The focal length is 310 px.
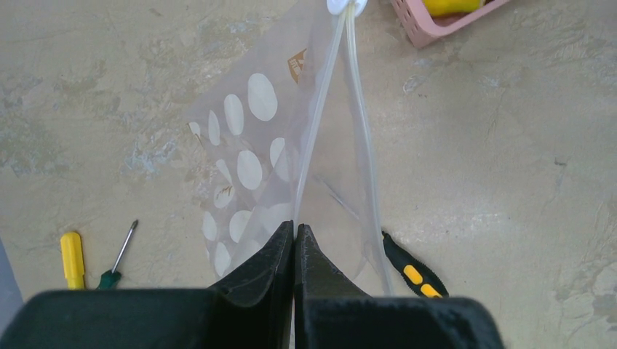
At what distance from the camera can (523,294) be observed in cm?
35.6

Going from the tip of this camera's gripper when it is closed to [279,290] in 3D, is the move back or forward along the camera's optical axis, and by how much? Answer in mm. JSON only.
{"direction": "back", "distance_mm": 76}

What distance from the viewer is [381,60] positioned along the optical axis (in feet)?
1.090

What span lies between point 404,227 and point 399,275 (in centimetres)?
5.6

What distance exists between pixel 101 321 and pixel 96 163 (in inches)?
16.61

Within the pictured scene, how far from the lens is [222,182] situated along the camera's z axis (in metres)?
0.366

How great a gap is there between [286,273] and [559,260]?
1.288 ft

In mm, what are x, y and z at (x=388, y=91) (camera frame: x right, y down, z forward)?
(81, -91, 336)

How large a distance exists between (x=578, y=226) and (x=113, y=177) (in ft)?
1.758

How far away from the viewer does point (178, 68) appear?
0.351m

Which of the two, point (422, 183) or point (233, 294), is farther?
point (422, 183)

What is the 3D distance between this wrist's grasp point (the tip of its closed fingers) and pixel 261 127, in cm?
19.8

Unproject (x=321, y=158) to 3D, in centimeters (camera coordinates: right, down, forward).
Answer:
(1.0, -1.9, 35.2)

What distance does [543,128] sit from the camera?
0.329 meters

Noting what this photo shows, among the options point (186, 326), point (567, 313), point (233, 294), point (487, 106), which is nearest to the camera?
point (186, 326)

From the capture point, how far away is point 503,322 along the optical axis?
0.363 m

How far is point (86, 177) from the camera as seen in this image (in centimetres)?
38.0

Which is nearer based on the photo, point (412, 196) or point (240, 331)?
point (240, 331)

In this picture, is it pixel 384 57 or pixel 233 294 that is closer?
pixel 233 294

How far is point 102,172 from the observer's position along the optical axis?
0.377 metres

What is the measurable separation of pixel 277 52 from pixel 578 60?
0.308m

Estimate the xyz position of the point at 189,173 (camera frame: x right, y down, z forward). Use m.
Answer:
(-0.144, -0.003, 0.368)

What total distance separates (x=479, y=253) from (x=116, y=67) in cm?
46.5

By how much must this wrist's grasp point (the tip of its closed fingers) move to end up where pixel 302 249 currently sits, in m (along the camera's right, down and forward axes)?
(0.004, 0.000, -0.043)

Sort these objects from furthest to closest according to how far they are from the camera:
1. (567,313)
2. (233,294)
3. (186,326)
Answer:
1. (567,313)
2. (233,294)
3. (186,326)

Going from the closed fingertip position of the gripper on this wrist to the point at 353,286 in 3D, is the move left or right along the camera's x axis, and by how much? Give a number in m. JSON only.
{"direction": "right", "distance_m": 0.017}

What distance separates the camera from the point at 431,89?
0.332 m
